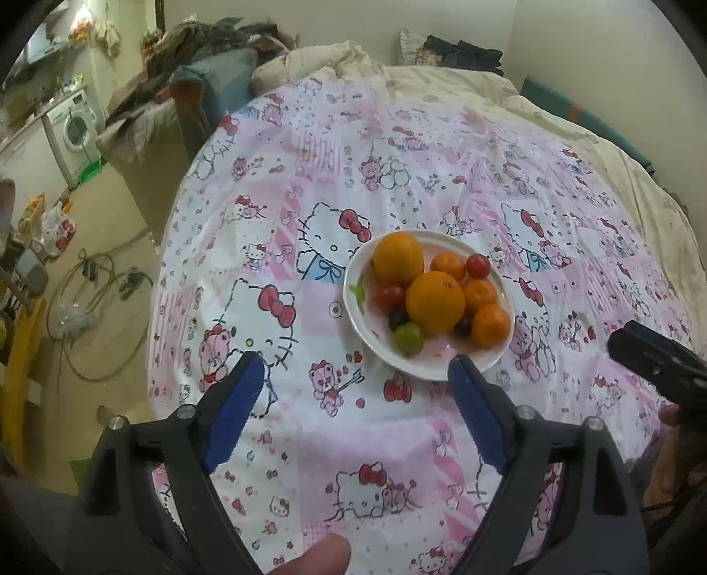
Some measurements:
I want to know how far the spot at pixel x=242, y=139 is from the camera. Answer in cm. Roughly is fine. Its depth is about 38 cm.
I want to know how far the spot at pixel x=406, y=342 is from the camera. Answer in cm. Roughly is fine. Its depth is about 25 cm.
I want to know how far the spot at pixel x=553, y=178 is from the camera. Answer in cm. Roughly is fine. Its depth is about 51 cm.
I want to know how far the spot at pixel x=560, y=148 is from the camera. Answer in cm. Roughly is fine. Its depth is about 64 cm.
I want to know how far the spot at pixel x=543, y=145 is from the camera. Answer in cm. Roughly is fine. Its depth is about 64 cm.
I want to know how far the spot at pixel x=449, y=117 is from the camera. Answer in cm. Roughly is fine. Its depth is about 63 cm.
